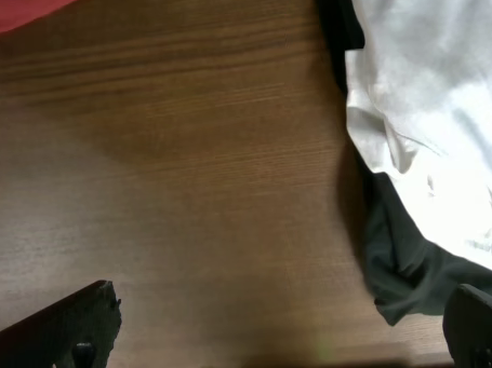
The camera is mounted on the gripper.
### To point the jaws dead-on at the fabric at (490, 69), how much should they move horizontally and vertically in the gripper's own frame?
right: 0.116 m; up: 0.043 m

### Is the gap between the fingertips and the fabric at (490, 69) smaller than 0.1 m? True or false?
false

